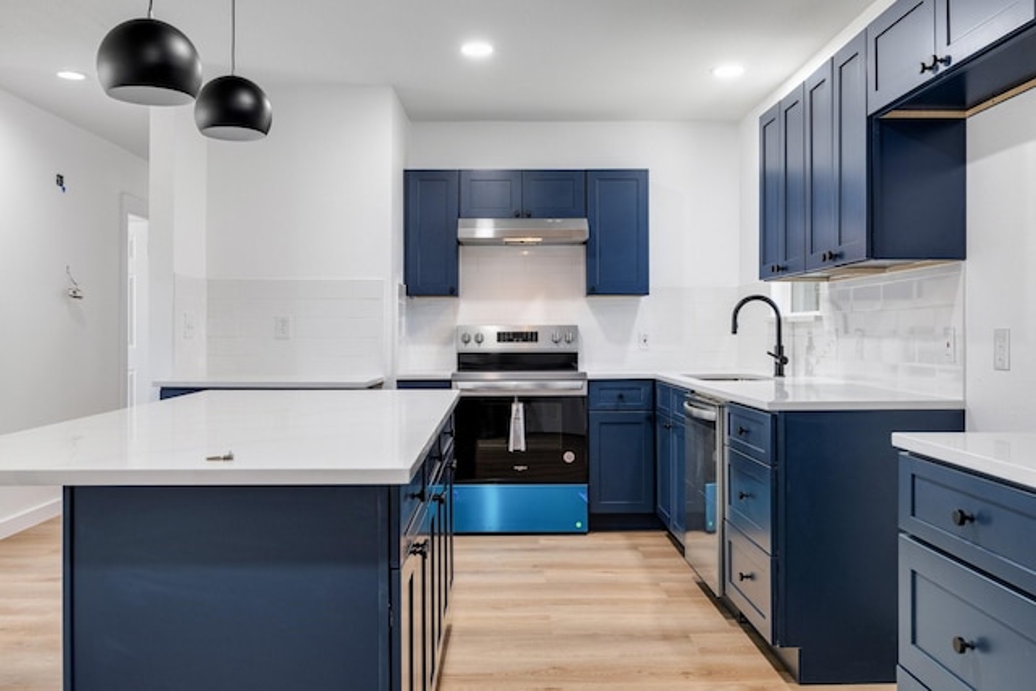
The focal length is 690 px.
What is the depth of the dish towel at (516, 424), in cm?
393.0
